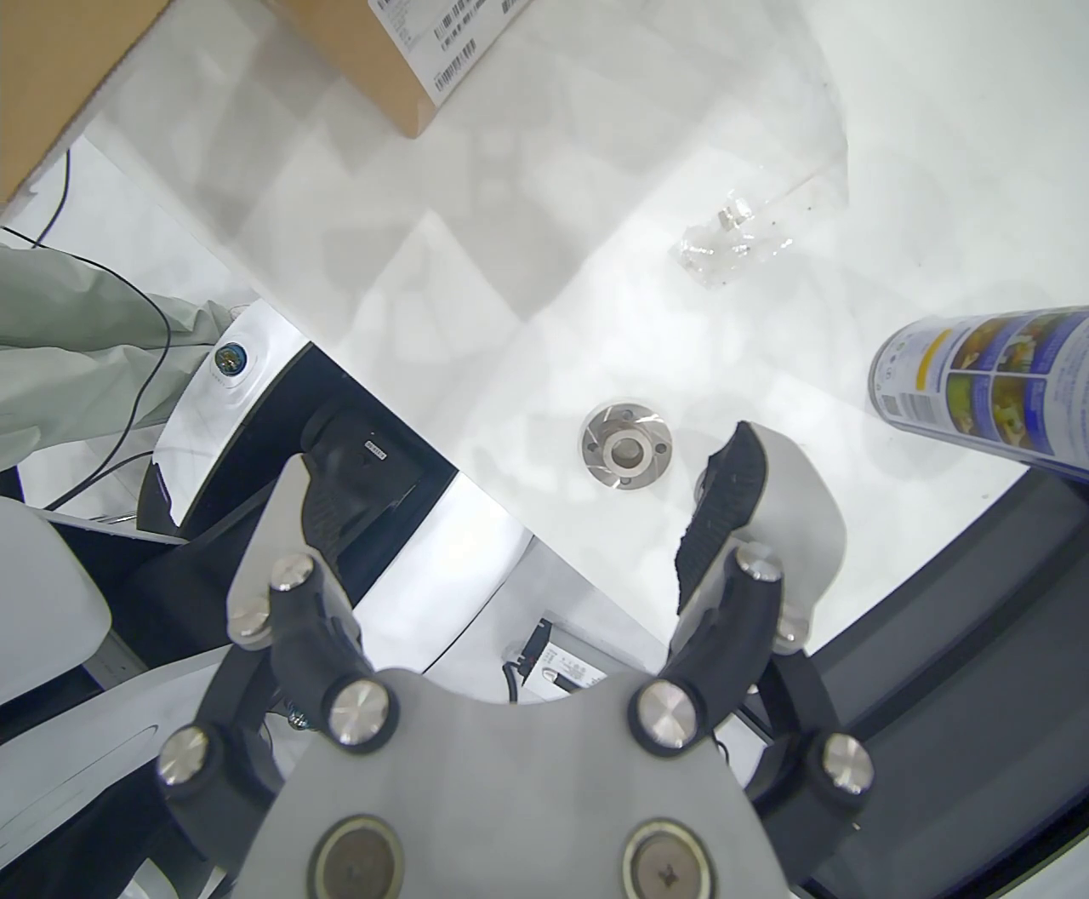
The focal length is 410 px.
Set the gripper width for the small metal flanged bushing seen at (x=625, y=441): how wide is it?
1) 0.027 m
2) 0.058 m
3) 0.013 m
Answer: 2) 0.058 m
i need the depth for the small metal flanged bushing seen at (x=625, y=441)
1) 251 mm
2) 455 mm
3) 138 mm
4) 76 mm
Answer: 1) 251 mm
